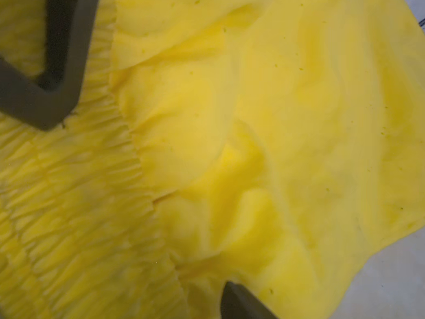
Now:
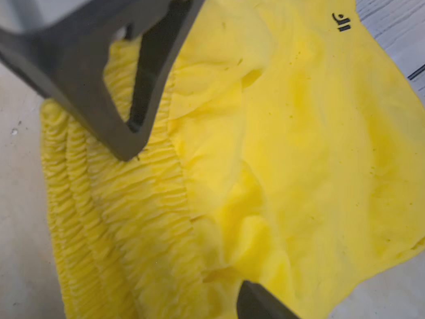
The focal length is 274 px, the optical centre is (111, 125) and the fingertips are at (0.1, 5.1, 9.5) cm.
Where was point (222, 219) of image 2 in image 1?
[212, 194]
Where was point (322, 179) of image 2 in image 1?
[335, 142]
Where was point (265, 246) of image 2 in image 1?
[271, 224]
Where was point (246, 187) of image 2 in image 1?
[245, 154]
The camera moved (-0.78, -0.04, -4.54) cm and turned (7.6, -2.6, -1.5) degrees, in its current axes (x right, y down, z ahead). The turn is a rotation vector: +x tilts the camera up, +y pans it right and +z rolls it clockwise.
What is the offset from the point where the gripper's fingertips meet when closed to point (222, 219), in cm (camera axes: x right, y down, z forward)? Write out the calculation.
Same point in image 1: (212, 194)
Lens distortion: small, but non-square pixels can throw off triangulation
Estimated depth ≈ 18.1 cm
Right of the camera ≈ 7.4 cm
Down from the camera ≈ 5.7 cm
Offset = (right, down, depth) - fingertips = (7.4, 5.7, 18.1) - (0.1, 5.1, 9.5) = (7.3, 0.6, 8.6) cm
Would closing now pinch that exact spot? no
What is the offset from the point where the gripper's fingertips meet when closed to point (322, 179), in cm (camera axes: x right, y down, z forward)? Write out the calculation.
Same point in image 1: (335, 142)
Lens distortion: small
Corrected for the turn = (335, 142) rotated by (-7.6, 2.6, 1.5) degrees = (360, 187)
Shift in x = 360 - 322 = 38 px
Pixels from centre = 360 - 111 = 249 px
Depth = (focal length × move right - pixels from centre × move ahead) / shift = (274 × (-0.78) - 249 × (-4.54)) / 38 = (-213.72 - (-1130.46)) / 38 = 916.74 / 38 = 24.1 cm
Right of the camera ≈ 18.6 cm
Down from the camera ≈ 4.4 cm
Offset = (right, down, depth) - fingertips = (18.6, 4.4, 24.1) - (0.1, 5.1, 9.5) = (18.5, -0.7, 14.6) cm
Would closing now pinch that exact spot? no
